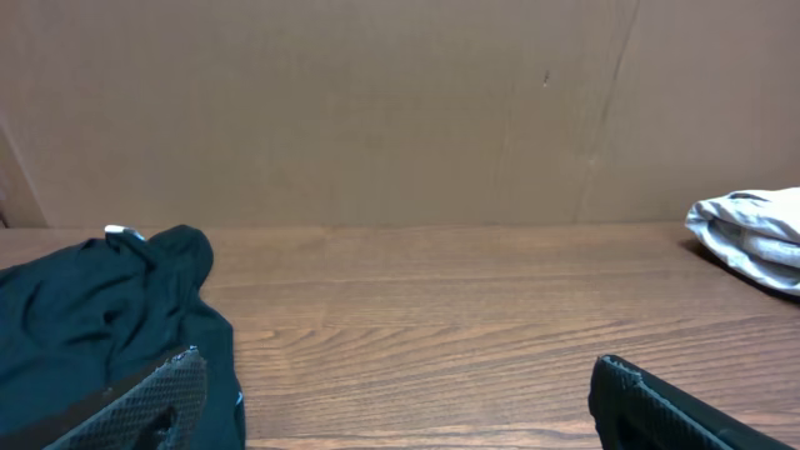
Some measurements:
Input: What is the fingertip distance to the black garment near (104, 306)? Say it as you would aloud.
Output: thirty-six centimetres
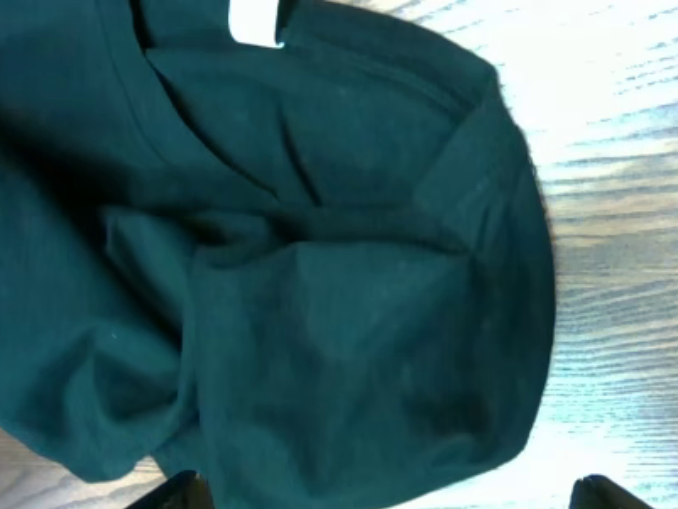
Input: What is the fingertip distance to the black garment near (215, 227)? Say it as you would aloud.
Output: nineteen centimetres
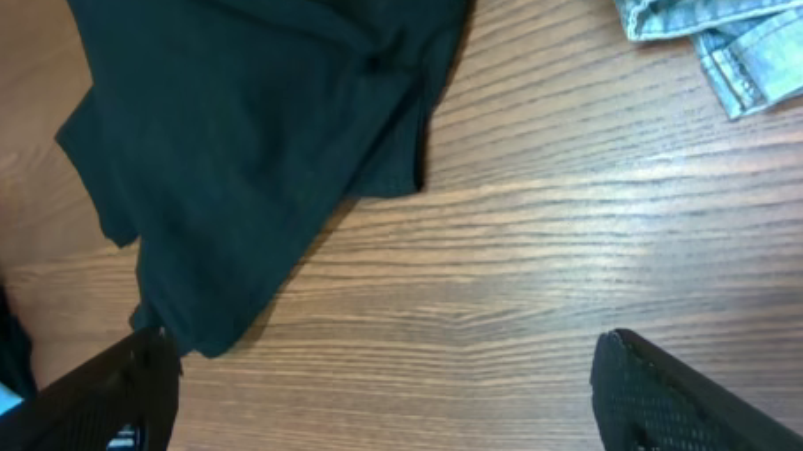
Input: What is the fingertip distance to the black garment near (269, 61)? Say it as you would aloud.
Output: thirty-three centimetres
